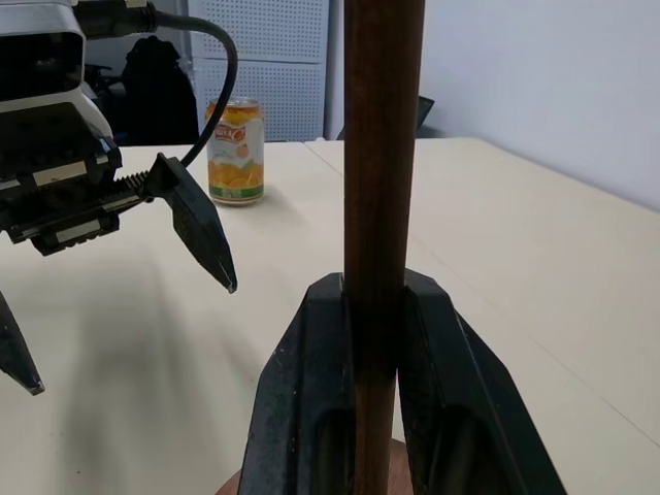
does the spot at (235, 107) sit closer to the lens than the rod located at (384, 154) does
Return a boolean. False
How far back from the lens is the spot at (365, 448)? 9.6 cm
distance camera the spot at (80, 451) 20.0 cm
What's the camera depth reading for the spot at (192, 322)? 28.6 cm
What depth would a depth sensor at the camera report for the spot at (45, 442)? 20.3 cm
